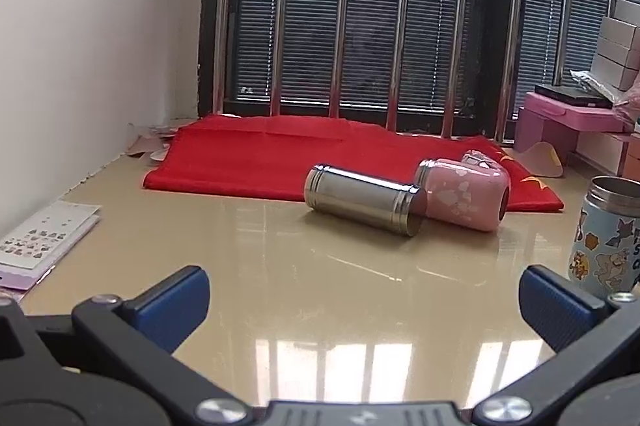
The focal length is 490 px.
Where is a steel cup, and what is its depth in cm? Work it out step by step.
Position in the image: (364, 199)
Opposite edges: (306, 182), (424, 214)
Size in the image = √((424 - 306)² + (214 - 182)²) = 122 px
Actual size ≈ 15.9 cm
Distance = focal length · actual size / size in the image = 490 · 15.9 / 122 = 63.9 cm
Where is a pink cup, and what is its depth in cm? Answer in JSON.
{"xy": [462, 194], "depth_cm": 61.2}
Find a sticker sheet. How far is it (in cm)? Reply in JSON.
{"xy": [29, 246], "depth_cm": 44.6}
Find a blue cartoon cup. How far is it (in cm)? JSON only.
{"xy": [614, 239], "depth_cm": 43.7}
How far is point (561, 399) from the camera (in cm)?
6.2
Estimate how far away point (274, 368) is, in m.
0.34
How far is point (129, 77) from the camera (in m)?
0.85
